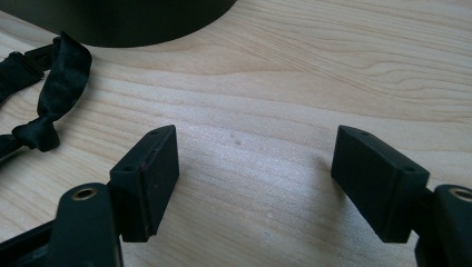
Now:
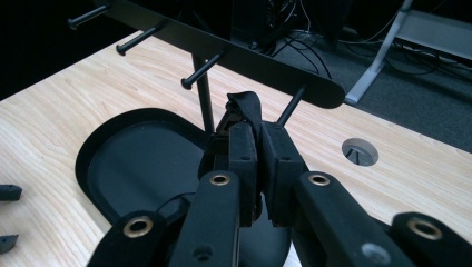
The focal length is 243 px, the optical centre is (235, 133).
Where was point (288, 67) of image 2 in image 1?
out of view
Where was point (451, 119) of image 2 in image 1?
out of view
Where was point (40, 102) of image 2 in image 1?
out of view
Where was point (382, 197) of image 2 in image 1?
out of view
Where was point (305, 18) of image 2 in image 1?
out of view
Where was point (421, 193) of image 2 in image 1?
out of view
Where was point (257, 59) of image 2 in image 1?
out of view
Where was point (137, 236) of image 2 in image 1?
on the gripper
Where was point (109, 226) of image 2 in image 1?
out of view
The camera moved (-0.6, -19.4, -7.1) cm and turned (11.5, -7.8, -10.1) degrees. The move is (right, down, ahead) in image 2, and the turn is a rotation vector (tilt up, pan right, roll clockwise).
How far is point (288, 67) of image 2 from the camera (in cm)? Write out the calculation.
Same point in image 1: out of view, so can't triangulate
Estimated depth: about 15.4 cm
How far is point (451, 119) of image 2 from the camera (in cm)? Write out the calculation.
Same point in image 1: out of view, so can't triangulate
Estimated depth: about 127.8 cm
